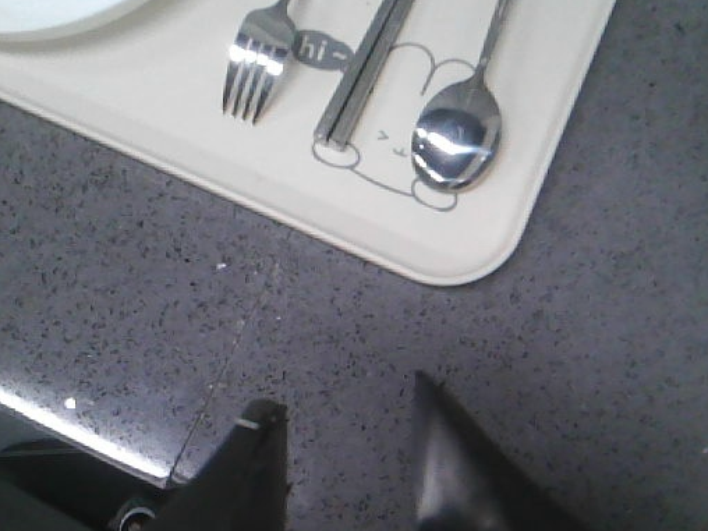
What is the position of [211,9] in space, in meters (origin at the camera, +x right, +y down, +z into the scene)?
(-0.067, -0.120, 0.319)

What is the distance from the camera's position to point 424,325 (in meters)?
0.28

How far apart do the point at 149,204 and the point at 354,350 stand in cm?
10.8

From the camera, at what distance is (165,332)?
0.916 ft

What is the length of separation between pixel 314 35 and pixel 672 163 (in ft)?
0.56

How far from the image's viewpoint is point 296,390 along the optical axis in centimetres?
27.4

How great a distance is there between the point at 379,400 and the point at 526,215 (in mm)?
96

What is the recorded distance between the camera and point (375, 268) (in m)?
0.29

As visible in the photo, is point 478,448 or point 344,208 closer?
point 478,448

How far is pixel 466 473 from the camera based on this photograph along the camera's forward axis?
0.284 feet

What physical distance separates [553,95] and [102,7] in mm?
204

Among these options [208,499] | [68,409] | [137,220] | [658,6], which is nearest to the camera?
[208,499]

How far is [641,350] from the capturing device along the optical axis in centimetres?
28.2

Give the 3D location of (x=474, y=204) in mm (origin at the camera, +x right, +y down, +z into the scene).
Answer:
(52, -26, 297)

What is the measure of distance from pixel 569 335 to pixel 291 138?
0.14 m

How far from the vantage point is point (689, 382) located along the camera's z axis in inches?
10.96

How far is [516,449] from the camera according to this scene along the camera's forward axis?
0.27 m

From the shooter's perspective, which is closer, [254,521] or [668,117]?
[254,521]

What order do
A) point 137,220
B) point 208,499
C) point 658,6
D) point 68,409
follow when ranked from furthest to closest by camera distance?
point 658,6
point 137,220
point 68,409
point 208,499

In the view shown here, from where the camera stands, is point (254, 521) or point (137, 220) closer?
point (254, 521)

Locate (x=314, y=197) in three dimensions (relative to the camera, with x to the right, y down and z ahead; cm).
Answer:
(-1.7, -3.0, 29.6)

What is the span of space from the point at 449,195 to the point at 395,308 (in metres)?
0.06

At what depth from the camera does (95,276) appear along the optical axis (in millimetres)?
285
